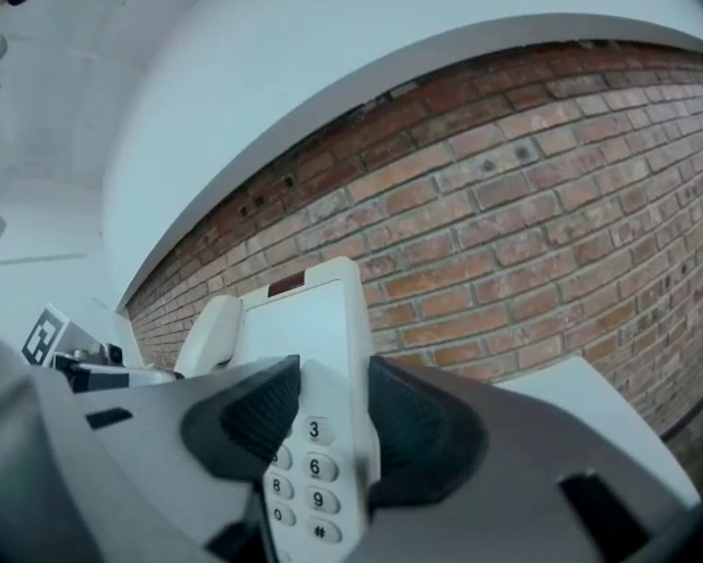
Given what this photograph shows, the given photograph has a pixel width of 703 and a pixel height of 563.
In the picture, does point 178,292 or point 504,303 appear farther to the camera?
point 178,292

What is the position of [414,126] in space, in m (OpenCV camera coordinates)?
(0.149, -0.340, 0.368)

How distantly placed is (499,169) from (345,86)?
354 millimetres

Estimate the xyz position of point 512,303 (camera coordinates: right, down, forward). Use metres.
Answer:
(0.340, 0.053, 0.371)

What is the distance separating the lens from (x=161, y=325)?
100.8 cm

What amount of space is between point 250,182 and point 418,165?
0.501m

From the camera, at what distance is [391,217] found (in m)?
0.428

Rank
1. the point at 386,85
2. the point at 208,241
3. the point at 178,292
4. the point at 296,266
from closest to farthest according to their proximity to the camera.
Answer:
the point at 386,85, the point at 296,266, the point at 208,241, the point at 178,292

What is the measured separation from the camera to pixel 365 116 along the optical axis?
0.394 meters

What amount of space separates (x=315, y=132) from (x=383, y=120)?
18.6cm

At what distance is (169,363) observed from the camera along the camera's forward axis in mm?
1064

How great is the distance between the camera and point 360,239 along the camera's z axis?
460 millimetres

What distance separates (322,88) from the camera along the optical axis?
278 millimetres

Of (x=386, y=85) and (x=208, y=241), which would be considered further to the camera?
(x=208, y=241)

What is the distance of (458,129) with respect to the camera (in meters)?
0.339

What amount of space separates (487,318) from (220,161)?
72.9cm

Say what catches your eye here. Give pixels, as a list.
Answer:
- keypad (301,485)

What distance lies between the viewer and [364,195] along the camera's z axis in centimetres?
43.8
